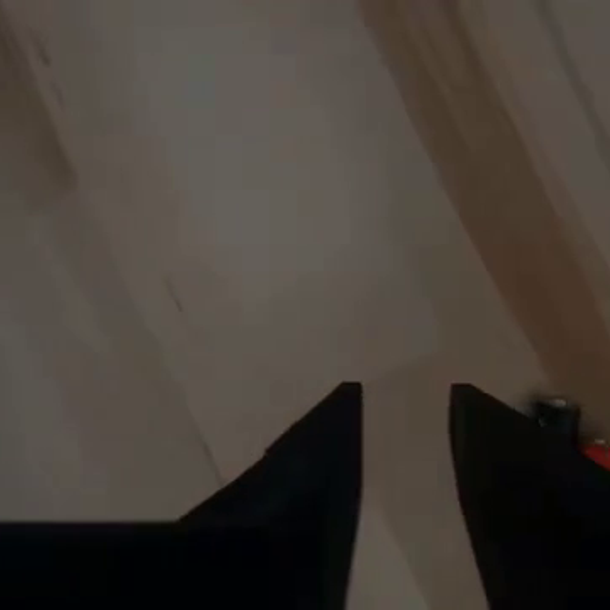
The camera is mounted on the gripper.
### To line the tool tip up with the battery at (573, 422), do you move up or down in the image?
Down.

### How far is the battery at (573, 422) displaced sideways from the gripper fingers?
5.8 centimeters to the right.

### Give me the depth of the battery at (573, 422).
Around 17.0 centimeters.

